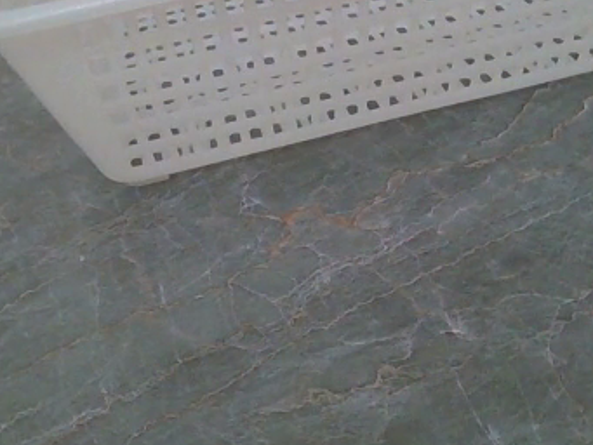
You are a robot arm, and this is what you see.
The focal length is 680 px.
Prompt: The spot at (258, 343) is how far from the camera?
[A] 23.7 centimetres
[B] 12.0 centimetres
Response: A

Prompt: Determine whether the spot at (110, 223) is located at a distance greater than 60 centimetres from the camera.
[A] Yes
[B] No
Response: B

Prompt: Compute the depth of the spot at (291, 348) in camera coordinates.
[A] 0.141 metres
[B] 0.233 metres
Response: B

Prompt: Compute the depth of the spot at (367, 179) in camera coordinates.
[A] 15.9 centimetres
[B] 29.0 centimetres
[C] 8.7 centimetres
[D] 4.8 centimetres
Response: B

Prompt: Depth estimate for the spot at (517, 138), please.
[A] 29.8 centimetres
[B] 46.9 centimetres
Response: A

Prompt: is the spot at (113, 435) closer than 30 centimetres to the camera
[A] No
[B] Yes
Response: B

